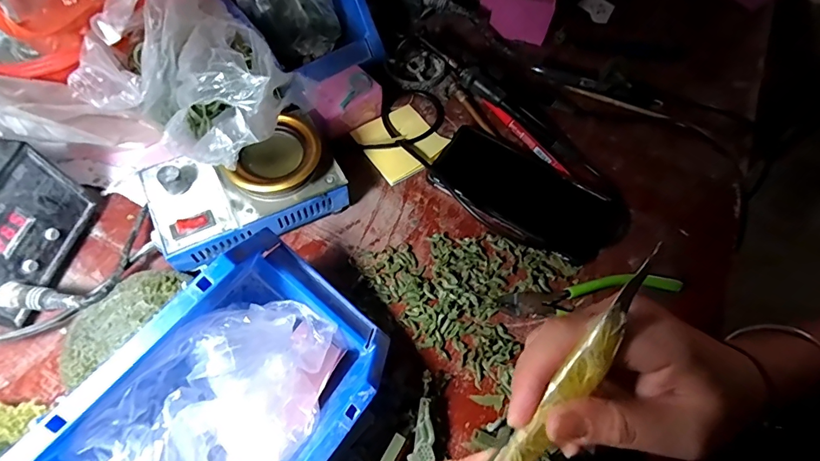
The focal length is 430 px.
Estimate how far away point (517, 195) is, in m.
0.399
